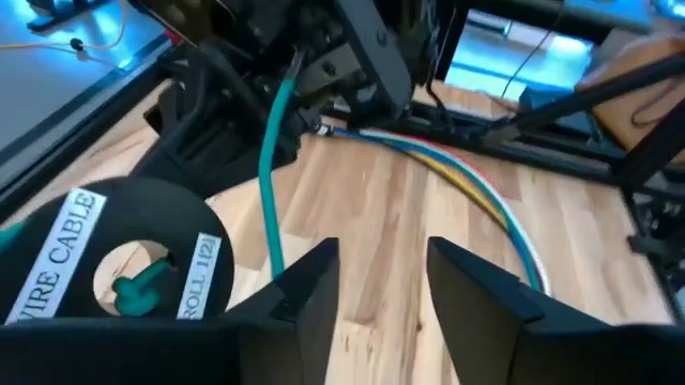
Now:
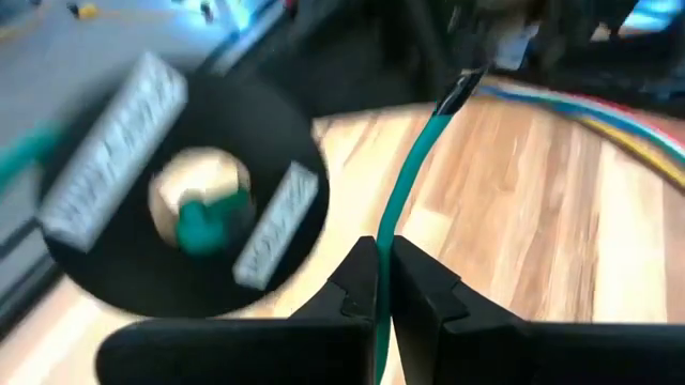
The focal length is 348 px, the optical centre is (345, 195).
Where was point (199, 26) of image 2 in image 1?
[71, 61]
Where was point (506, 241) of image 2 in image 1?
[355, 256]
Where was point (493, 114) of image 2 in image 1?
[347, 153]
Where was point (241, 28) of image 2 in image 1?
[122, 66]
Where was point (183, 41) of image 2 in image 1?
[49, 77]
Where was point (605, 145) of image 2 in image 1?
[430, 175]
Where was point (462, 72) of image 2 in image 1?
moved
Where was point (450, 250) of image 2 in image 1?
hidden
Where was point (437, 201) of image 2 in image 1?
[298, 227]
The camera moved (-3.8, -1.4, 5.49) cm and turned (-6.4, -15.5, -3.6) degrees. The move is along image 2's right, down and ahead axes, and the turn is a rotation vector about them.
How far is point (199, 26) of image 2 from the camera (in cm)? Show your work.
Same point in image 1: (71, 61)
Lens distortion: small
With the camera's turn undone = (71, 61) rotated by (6.4, 15.5, 3.6) degrees = (199, 26)
Disparity in x = 199 - 199 = 0 px, too small to triangulate
Depth by eye ~ 214.1 cm
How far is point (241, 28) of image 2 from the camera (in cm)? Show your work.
Same point in image 1: (122, 66)
Lens distortion: small
With the camera's turn undone = (122, 66) rotated by (6.4, 15.5, 3.6) degrees = (239, 28)
Disparity in x = 239 - 241 = -2 px, too small to triangulate
Depth by eye ~ 210.3 cm
